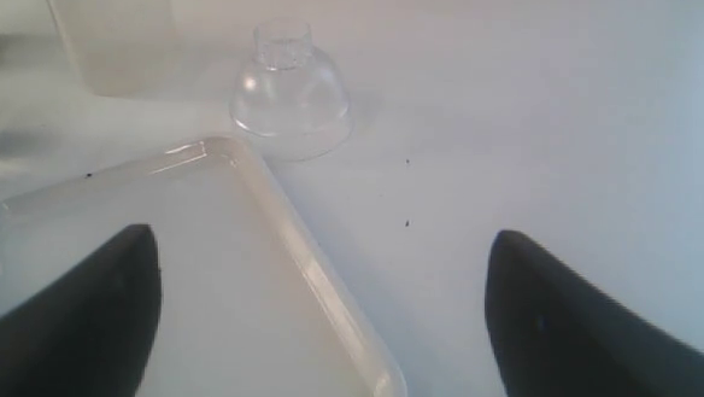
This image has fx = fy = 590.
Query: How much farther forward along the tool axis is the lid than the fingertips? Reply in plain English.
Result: Close to 28.2 centimeters.
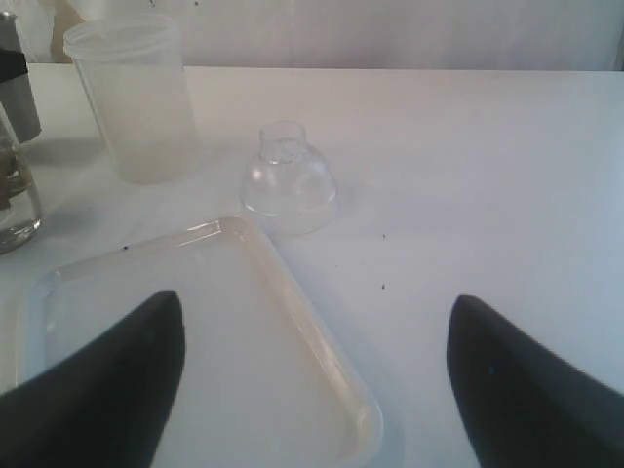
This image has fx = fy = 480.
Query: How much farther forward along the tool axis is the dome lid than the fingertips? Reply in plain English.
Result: Close to 27.5 centimeters.
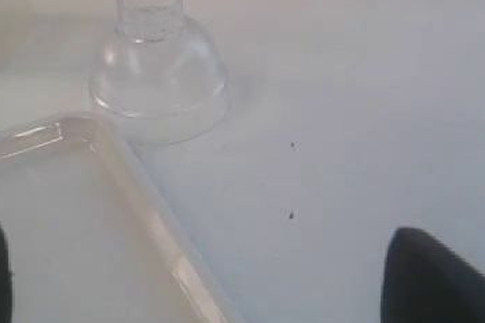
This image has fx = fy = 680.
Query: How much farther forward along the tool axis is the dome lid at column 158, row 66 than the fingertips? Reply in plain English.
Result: Close to 27.5 centimeters.
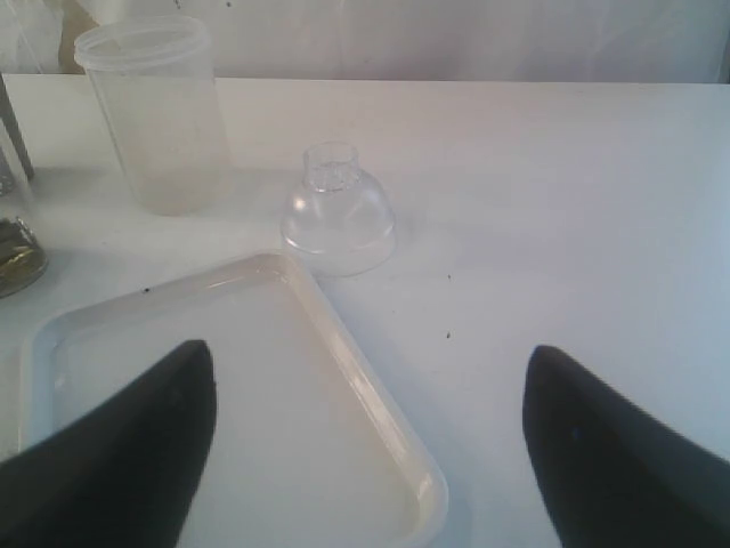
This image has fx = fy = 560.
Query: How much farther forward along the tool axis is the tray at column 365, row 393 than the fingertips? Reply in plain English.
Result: Close to 16.1 centimeters.
